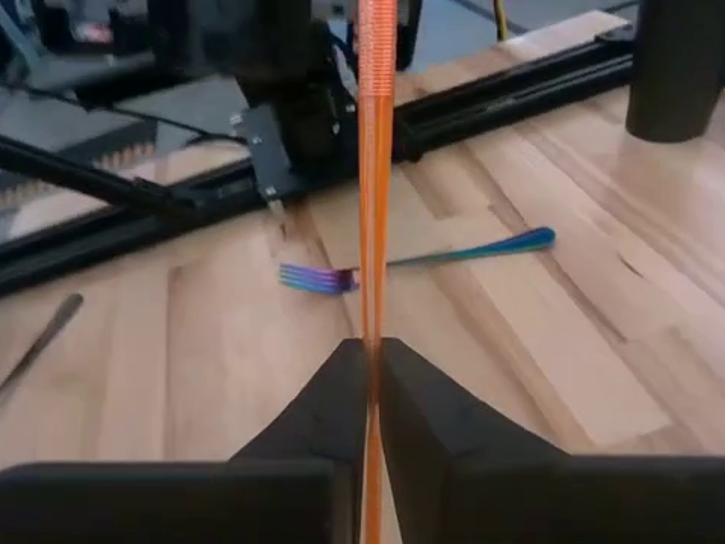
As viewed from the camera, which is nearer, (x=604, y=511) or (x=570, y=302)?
(x=604, y=511)

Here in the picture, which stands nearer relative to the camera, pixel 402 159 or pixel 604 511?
pixel 604 511

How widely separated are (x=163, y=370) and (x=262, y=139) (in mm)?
271

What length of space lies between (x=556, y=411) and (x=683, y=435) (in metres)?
0.06

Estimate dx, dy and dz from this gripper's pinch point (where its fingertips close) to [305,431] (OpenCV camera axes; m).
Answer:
(-0.010, 0.001, -0.046)

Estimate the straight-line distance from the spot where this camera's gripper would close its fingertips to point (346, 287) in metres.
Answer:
0.26

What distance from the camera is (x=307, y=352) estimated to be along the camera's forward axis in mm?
329

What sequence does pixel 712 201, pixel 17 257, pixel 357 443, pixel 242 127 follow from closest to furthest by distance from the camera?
pixel 357 443 < pixel 712 201 < pixel 17 257 < pixel 242 127

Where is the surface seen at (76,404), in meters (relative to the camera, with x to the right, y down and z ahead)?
(-0.204, 0.094, 0.333)

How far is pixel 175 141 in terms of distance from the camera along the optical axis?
24.01 inches

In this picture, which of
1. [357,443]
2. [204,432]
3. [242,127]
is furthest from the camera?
[242,127]

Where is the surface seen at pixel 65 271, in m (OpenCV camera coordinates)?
(-0.285, -0.001, 0.447)

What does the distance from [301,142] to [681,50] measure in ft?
0.98

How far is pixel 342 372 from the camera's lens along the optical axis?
8.5 centimetres

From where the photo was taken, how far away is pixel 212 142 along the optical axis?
0.58m

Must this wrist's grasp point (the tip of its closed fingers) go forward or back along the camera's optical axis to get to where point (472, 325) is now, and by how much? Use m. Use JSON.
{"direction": "forward", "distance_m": 0.211}

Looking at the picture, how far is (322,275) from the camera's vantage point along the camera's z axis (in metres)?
0.37

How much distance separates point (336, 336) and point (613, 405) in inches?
6.61

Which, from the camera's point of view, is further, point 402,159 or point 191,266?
point 402,159

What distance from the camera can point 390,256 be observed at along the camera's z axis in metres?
0.38

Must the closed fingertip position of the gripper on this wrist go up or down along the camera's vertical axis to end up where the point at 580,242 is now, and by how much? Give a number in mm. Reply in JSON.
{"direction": "up", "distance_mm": 40}

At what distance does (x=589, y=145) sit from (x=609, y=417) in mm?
263

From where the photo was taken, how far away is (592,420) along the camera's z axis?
262 millimetres

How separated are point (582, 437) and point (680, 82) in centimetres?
29.1

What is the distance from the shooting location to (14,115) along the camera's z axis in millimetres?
2710

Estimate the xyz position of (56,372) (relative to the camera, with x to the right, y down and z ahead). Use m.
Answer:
(-0.237, 0.078, 0.360)

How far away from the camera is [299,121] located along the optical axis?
0.43 metres
